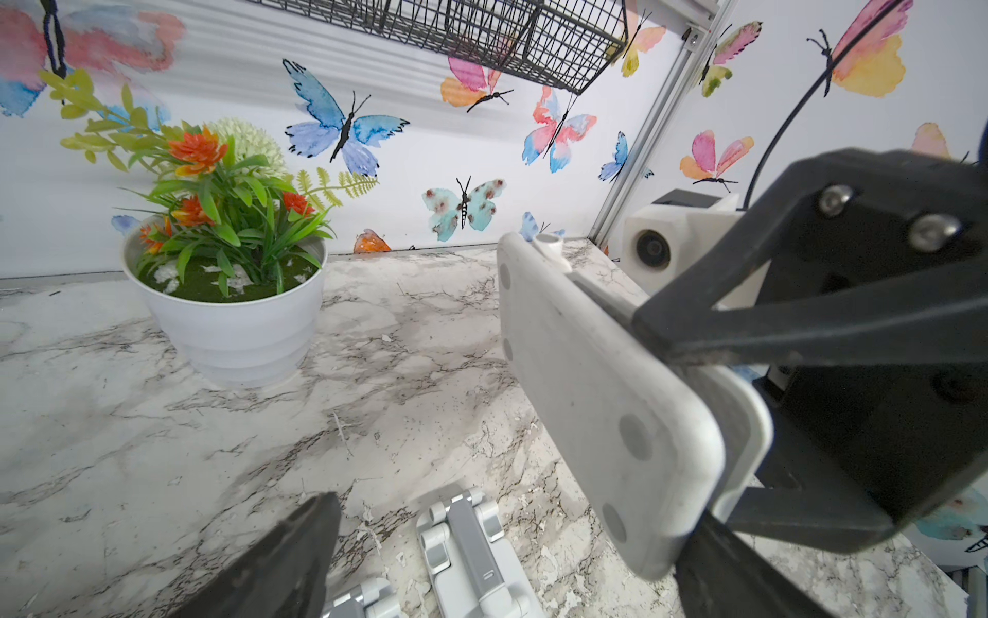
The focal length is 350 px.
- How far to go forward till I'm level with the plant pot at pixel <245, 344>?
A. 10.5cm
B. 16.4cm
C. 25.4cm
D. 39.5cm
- B
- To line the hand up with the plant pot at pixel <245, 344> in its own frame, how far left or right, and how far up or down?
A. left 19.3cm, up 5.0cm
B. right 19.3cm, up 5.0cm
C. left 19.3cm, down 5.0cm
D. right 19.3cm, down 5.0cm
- C
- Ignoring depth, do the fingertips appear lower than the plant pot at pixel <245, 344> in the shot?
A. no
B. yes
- B
